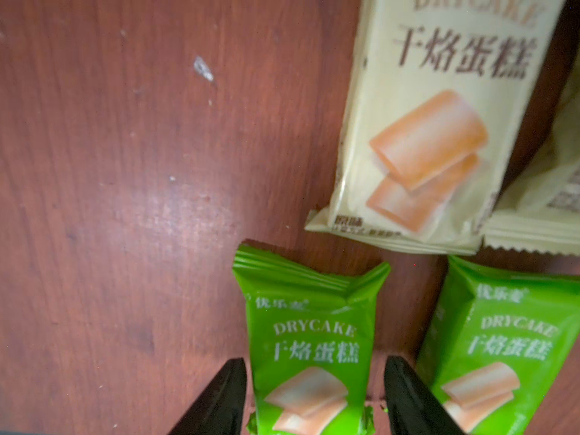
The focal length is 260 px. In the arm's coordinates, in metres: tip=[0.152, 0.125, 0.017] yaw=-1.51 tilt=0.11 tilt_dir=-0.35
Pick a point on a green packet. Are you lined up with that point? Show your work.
Green packet: pixel (308, 351)
Spot straight below the gripper: (321, 376)
Gap right in the image: about -0.004 m
Gap up in the image: about 0.014 m
Image right, in the arm's axes = (cos(yaw), sin(yaw)) = (cos(-1.51), sin(-1.51)) = (0.061, -0.998)
Image up, in the arm's axes = (-sin(yaw), cos(yaw)) = (0.998, 0.061)
Move = gap right * image right + gap up * image up = -0.004 * (0.061, -0.998) + 0.014 * (0.998, 0.061) = (0.014, 0.005) m
New position = tip + move = (0.152, 0.125) + (0.014, 0.005) = (0.166, 0.130) m
Length of the move = sqrt(0.014^2 + 0.005^2) = 0.015 m
Lined up (within 0.02 m)? 0.015 < 0.02, so yes
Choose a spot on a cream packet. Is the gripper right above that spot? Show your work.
Cream packet: pixel (431, 131)
Spot straight below the gripper: (321, 376)
Gap right in the image: about 0.026 m
Gap up in the image: about 0.079 m
Image right, in the arm's axes = (cos(yaw), sin(yaw)) = (cos(-1.51), sin(-1.51)) = (0.061, -0.998)
Image up, in the arm's axes = (-sin(yaw), cos(yaw)) = (0.998, 0.061)
Move = gap right * image right + gap up * image up = 0.026 * (0.061, -0.998) + 0.079 * (0.998, 0.061) = (0.080, -0.021) m
New position = tip + move = (0.152, 0.125) + (0.080, -0.021) = (0.232, 0.104) m
Length of the move = sqrt(0.080^2 + (-0.021)^2) = 0.083 m
Lined up (within 0.02 m)? 0.083 >= 0.02, so no
